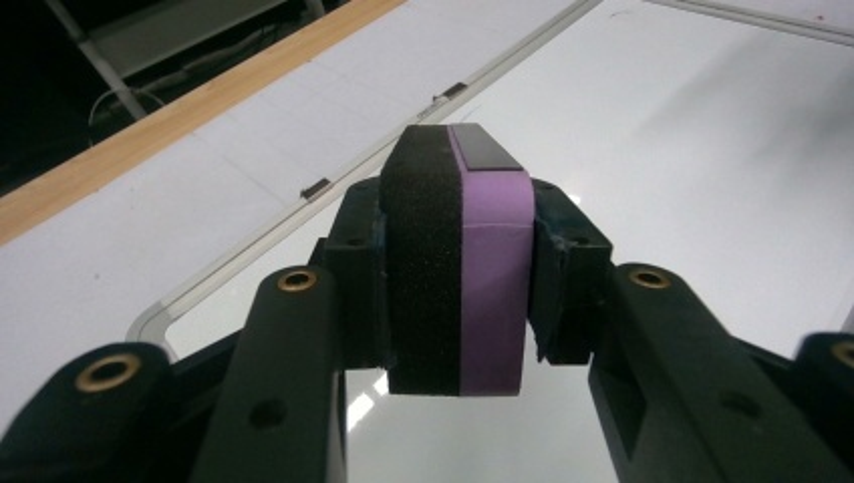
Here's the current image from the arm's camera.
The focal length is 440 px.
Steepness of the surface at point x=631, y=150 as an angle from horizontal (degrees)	0 degrees
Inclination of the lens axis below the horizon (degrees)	51 degrees
